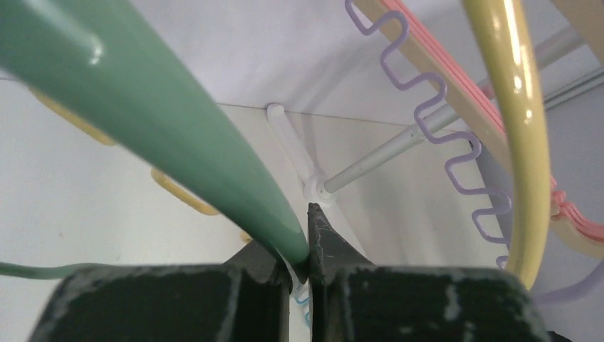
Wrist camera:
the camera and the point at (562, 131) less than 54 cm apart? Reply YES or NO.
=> NO
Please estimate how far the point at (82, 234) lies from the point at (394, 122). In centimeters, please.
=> Roughly 64.5 cm
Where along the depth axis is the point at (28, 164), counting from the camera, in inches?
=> Roughly 15.3 in
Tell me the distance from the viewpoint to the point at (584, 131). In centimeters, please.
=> Roughly 69.3 cm
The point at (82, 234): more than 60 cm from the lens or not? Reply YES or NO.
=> NO
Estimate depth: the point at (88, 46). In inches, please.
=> Roughly 1.7 in
